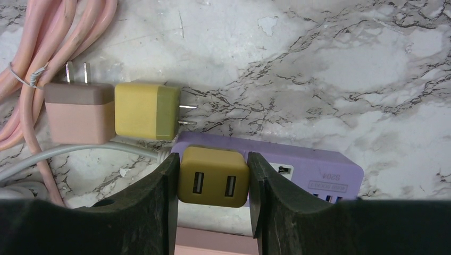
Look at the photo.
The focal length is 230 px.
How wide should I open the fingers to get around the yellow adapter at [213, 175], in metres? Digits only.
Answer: 0.036
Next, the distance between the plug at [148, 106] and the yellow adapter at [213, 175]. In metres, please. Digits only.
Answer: 0.081
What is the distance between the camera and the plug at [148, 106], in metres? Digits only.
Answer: 0.168
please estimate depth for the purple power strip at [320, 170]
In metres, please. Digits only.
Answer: 0.186
